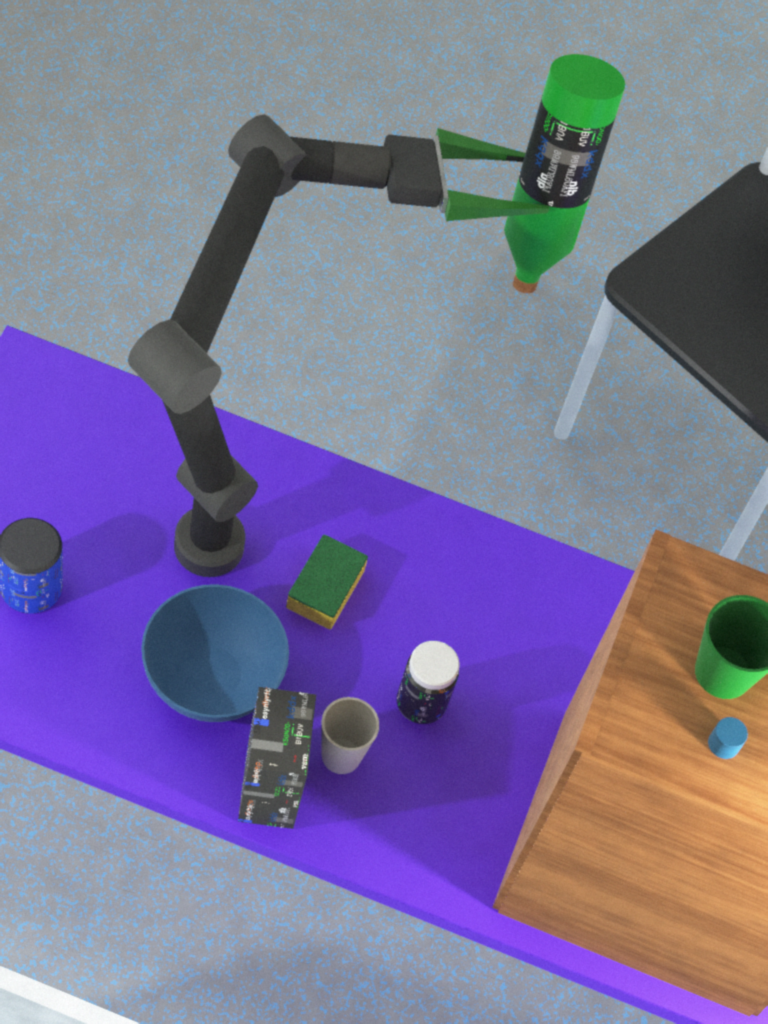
Judging by eye, the surface at (617, 904) is 234 centimeters from the camera.
The jar seen at (428, 682) is at a depth of 249 centimeters.
The bottle seen at (562, 162) sits deeper in the scene than the cylinder seen at (727, 737), by 42 centimeters.
Measured from the camera, the surface at (25, 323) sits behind the surface at (179, 707) by 140 centimeters.
The actual distance between the bottle seen at (562, 162) and the bowl seen at (214, 652) is close to 71 centimeters.
